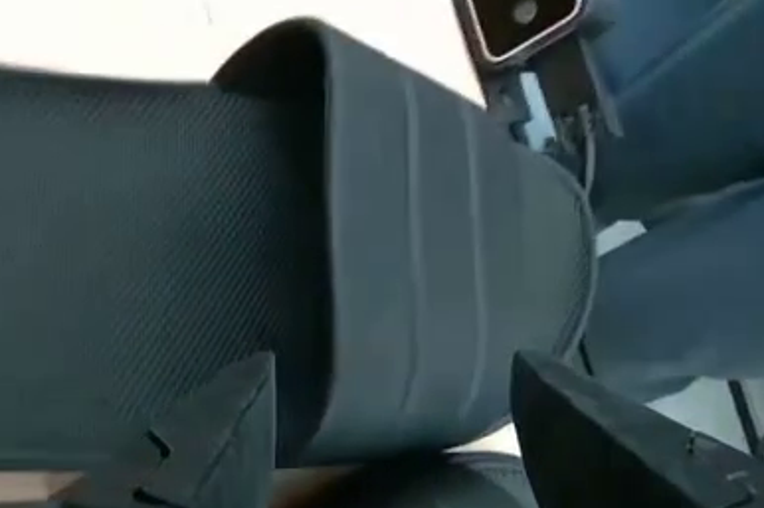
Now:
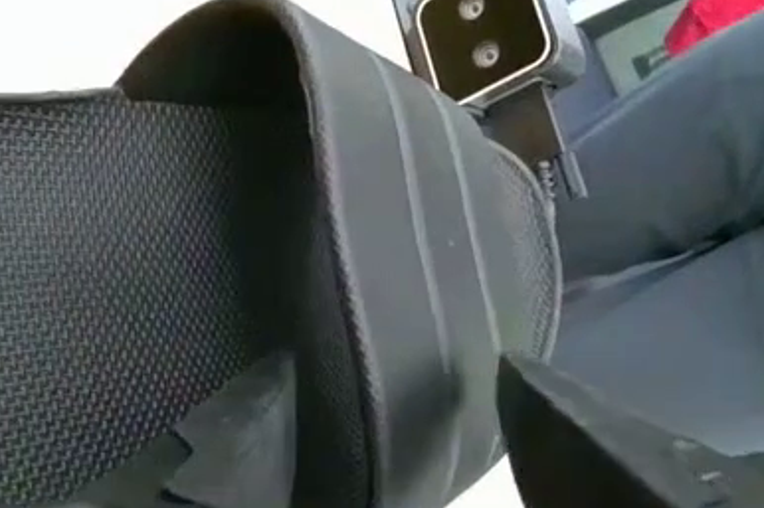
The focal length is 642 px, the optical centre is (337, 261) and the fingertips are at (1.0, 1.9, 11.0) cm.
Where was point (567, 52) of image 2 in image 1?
[599, 5]
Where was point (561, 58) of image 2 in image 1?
[593, 10]
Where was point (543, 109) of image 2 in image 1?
[580, 59]
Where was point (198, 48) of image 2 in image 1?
[271, 57]
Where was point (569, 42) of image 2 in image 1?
out of view
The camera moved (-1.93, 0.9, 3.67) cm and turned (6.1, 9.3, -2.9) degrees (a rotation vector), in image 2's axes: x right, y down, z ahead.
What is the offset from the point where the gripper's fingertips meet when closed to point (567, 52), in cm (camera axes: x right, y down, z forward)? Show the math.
In image 1: (599, 5)
Lens distortion: small
With the camera's turn undone = (599, 5) rotated by (-6.1, -9.3, 2.9) degrees = (487, 102)
Shift in x = 487 - 567 = -80 px
Pixels from centre = 487 - 337 = 150 px
Depth = (focal length × move right - pixels from centre × move ahead) / shift = (642 × (-1.93) - 150 × 3.67) / (-80) = (-1239.06 - 550.5) / (-80) = -1789.56 / (-80) = 22.4 cm
Right of the camera = (x - centre x) × depth / focal length = (567 - 337) × 22.4 / 642 = 8.0 cm
Down from the camera = (y - centre y) × depth / focal length = (52 - 261) × 22.4 / 642 = -7.3 cm
From the fingertips = (right, down, depth) - fingertips = (8.0, -7.3, 22.4) - (1.0, 1.9, 11.0) = (7.0, -9.2, 11.4) cm
Between the fingers? no
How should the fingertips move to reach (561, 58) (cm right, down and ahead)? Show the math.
In image 1: (593, 10)
Lens distortion: small
With the camera's turn undone = (593, 10) rotated by (-6.1, -9.3, 2.9) degrees = (482, 106)
Shift in x = 482 - 561 = -79 px
Pixels from centre = 482 - 337 = 145 px
Depth = (focal length × move right - pixels from centre × move ahead) / shift = (642 × (-1.93) - 145 × 3.67) / (-79) = (-1239.06 - 532.15) / (-79) = -1771.21 / (-79) = 22.4 cm
Right of the camera = (x - centre x) × depth / focal length = (561 - 337) × 22.4 / 642 = 7.8 cm
Down from the camera = (y - centre y) × depth / focal length = (58 - 261) × 22.4 / 642 = -7.1 cm
From the fingertips = (right, down, depth) - fingertips = (7.8, -7.1, 22.4) - (1.0, 1.9, 11.0) = (6.8, -9.0, 11.4) cm
Between the fingers? no
